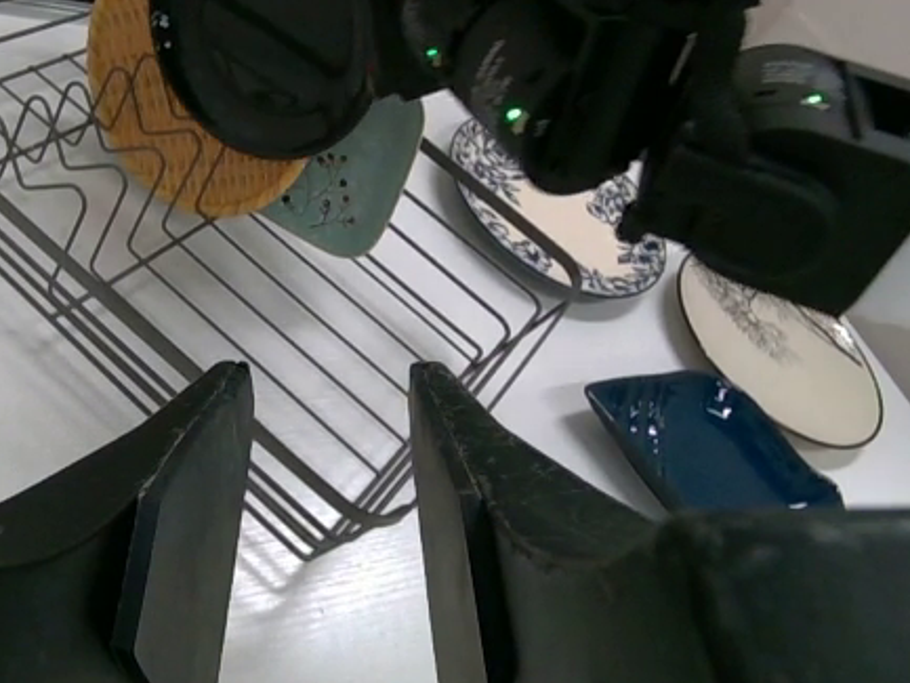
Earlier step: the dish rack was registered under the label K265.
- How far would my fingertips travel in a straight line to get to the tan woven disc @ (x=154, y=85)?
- 16.3 inches
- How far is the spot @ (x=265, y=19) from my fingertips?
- 13.3 inches
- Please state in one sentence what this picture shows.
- The picture shows black robotic equipment above a wire dish rack and several plates on a white surface.
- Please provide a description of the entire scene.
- A metal wire rack stands on a white surface, with a round woven orange-tan item and a muted green plate in it. To the right of the rack lie a plate with a dark blue floral border, a cream plate with a dark rim, and a dark blue dish. Black robotic parts with small green lights extend across the top, and two dark gripper fingers are in the foreground.
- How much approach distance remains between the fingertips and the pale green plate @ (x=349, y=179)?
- 11.1 inches
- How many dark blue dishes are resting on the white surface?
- One dark blue dish
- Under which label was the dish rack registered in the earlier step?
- K265
